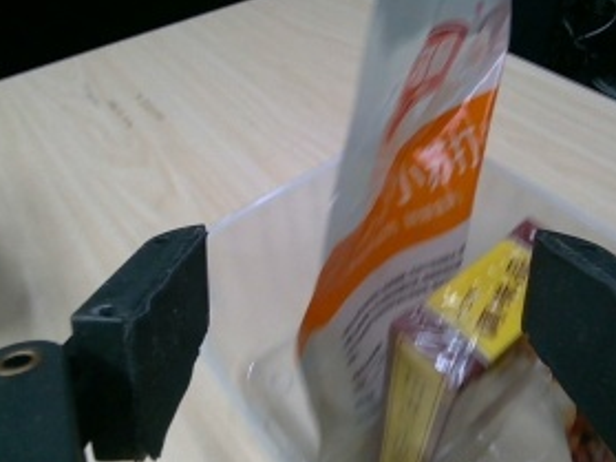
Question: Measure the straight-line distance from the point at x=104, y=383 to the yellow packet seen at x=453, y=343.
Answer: Approx. 3.2 inches

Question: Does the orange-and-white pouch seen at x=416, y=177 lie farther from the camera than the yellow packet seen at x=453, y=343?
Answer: Yes

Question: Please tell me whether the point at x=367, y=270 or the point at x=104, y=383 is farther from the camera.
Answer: The point at x=367, y=270

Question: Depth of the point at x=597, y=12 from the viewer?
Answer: Approx. 54.4 inches

